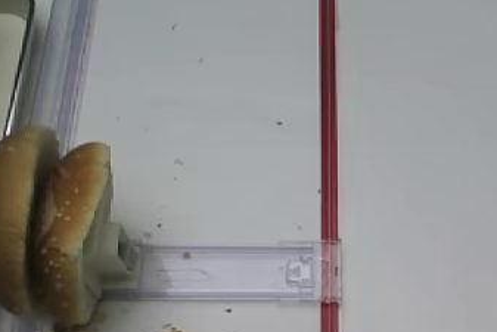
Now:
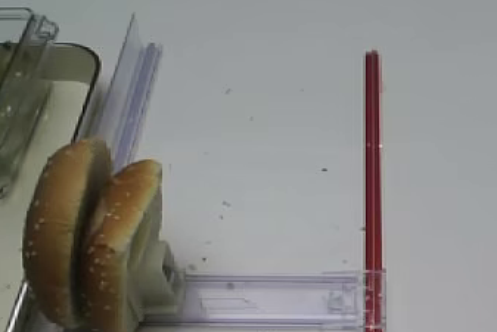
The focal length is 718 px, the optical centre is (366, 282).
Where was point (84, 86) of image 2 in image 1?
[20, 22]
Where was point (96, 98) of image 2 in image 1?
[34, 37]
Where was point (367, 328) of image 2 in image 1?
[324, 301]
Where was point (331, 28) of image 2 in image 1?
out of view
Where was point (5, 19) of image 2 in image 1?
out of view
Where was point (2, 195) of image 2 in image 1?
out of view
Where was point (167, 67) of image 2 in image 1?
out of view
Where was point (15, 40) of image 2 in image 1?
out of view
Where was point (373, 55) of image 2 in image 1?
out of view
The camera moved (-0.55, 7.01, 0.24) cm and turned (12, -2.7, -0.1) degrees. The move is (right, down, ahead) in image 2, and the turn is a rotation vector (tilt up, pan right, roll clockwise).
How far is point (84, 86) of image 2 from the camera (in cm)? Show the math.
Same point in image 1: (20, 22)
Lens distortion: small
With the camera's turn undone = (20, 22) rotated by (-12, 2.7, 0.1) degrees = (77, 185)
Disparity in y = 185 − 86 = 99 px
Pixels from centre = 185 − 282 = -97 px
Depth = (focal length × move down − pixels from centre × move ahead) ÷ disparity = (718 × 7.01 − (-97) × 0.24) ÷ 99 = (5033.18 − (-23.28)) ÷ 99 = 5056.46 ÷ 99 = 51.1 cm
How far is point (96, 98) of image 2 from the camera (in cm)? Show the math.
Same point in image 1: (34, 37)
Lens distortion: small
With the camera's turn undone = (34, 37) rotated by (-12, 2.7, 0.1) degrees = (89, 198)
Disparity in y = 198 − 98 = 100 px
Pixels from centre = 198 − 282 = -84 px
Depth = (focal length × move down − pixels from centre × move ahead) ÷ disparity = (718 × 7.01 − (-84) × 0.24) ÷ 100 = (5033.18 − (-20.16)) ÷ 100 = 5053.34 ÷ 100 = 50.5 cm
